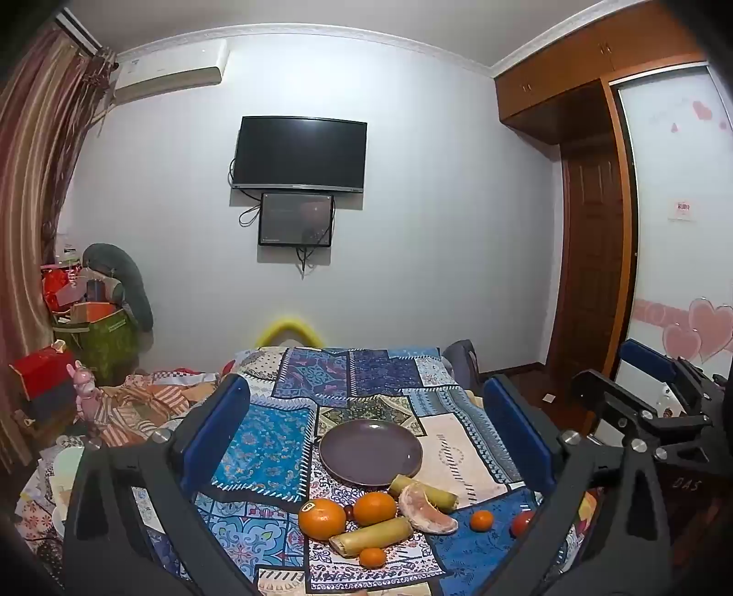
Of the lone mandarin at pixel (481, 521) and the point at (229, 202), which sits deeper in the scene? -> point at (229, 202)
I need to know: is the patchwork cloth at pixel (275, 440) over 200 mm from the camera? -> yes
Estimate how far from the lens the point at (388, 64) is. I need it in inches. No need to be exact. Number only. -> 56
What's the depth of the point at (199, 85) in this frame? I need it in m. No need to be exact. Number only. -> 1.17
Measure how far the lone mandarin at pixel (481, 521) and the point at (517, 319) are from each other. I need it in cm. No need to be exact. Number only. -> 201
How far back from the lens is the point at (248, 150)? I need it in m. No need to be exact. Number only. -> 1.29
